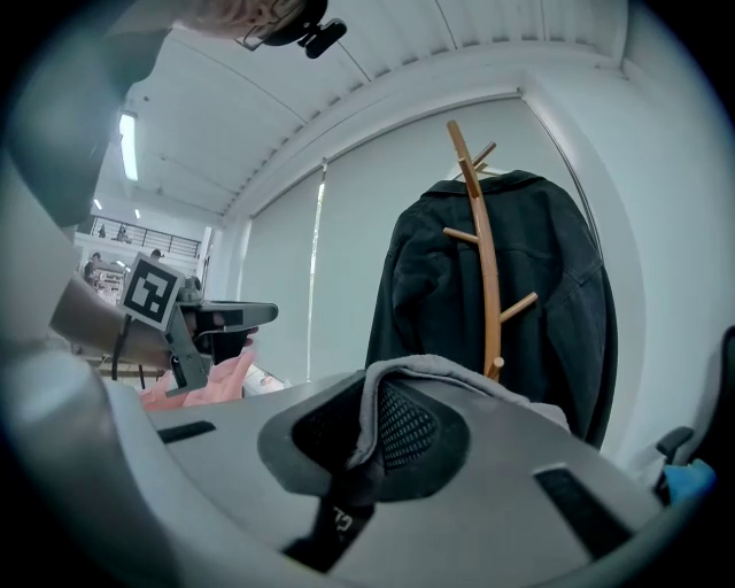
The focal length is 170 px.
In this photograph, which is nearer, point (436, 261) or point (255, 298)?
point (436, 261)

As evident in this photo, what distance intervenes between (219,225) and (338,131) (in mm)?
3280

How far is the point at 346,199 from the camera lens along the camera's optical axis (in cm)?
125.3

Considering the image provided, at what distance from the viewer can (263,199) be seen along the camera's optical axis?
6.781 feet

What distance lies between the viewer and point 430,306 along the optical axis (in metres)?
0.392

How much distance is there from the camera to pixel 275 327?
1552 mm

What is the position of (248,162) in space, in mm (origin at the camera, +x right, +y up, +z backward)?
(-1607, 1679, -1704)

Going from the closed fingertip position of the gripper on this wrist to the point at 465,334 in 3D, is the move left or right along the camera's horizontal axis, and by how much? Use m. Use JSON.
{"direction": "right", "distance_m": 0.214}

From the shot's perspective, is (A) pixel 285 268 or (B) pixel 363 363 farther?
(A) pixel 285 268

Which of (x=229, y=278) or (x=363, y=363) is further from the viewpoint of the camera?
(x=229, y=278)

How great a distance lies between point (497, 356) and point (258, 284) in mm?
2263

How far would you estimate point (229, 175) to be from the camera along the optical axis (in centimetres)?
184.0

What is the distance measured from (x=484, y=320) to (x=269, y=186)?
2.615 metres

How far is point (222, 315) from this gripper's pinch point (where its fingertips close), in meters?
0.162

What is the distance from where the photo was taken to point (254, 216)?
7.862 feet

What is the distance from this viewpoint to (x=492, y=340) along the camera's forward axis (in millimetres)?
304

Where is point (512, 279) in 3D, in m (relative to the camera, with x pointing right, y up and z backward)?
(0.297, 0.020, -0.302)

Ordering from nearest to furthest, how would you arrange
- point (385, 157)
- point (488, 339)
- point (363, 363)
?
point (488, 339), point (363, 363), point (385, 157)

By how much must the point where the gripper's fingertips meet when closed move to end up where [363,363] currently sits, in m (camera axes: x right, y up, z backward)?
(-0.033, -0.387, -0.875)

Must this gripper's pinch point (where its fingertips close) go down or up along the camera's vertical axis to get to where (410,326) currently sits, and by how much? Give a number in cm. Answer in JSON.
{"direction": "down", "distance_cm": 3.8}

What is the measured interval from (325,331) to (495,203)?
1.150 m

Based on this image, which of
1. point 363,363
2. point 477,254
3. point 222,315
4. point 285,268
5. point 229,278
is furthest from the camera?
point 229,278

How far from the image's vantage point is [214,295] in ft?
8.461

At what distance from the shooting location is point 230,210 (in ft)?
8.438

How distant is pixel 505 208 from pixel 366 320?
0.851 meters

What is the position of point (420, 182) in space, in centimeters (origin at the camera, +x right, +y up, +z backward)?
(30.8, 65.5, -93.7)

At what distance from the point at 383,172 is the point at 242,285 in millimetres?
2392
